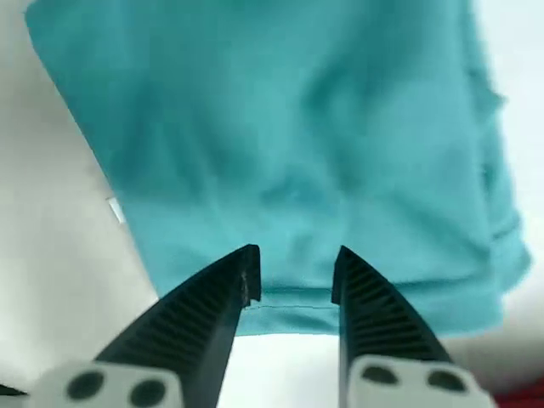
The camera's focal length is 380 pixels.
- the point at x=216, y=135 distance from viewpoint: 16 cm
- the point at x=523, y=117 distance from viewpoint: 17 cm
- the point at x=298, y=373 distance from viewpoint: 21 cm
- the point at x=378, y=224 distance from viewpoint: 18 cm
- the point at x=393, y=62 distance from viewpoint: 16 cm
- the point at x=522, y=56 distance from viewpoint: 16 cm
